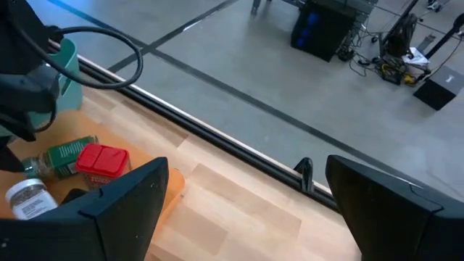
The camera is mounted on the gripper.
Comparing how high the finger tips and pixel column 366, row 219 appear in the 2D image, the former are higher.
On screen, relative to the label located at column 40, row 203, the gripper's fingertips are higher.
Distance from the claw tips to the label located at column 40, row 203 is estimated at 35.9 centimetres.
